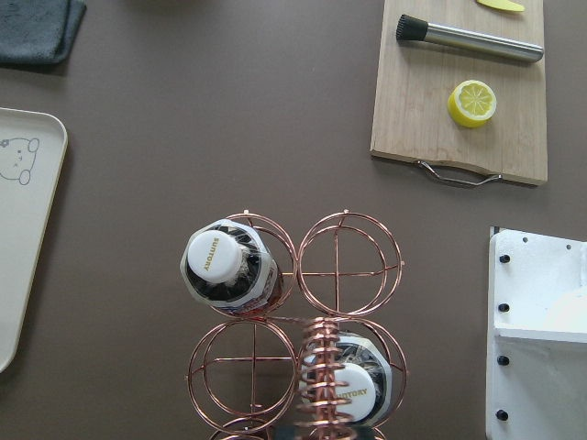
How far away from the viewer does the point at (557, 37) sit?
64.7 centimeters

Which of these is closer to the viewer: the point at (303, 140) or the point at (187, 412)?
the point at (187, 412)

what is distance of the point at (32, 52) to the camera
52.6 centimeters

